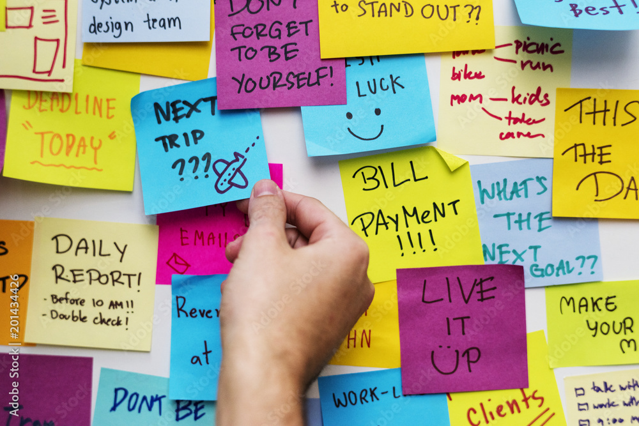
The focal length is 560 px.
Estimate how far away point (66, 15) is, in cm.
31.8
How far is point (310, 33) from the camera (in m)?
0.319
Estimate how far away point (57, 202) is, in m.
0.334
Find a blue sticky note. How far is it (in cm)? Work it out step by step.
Location: (195, 147)
Opposite edges: (131, 112), (268, 178)
Size in the image = sqrt((268 - 131)^2 + (178 - 112)^2) = 152 px
True size ≈ 8.8 cm
Distance = focal length * true size / size in the image = 560 * 8.8 / 152 = 32.4 cm
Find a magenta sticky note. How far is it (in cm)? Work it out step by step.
Location: (462, 328)
Opposite edges: (399, 341), (524, 315)
Size in the image = sqrt((524 - 399)^2 + (341 - 315)^2) = 128 px
True size ≈ 7.7 cm
Distance = focal length * true size / size in the image = 560 * 7.7 / 128 = 33.7 cm
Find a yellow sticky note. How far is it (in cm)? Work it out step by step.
Location: (412, 210)
Opposite edges: (339, 169), (481, 248)
Size in the image = sqrt((481 - 339)^2 + (248 - 169)^2) = 162 px
True size ≈ 9.6 cm
Distance = focal length * true size / size in the image = 560 * 9.6 / 162 = 33.2 cm
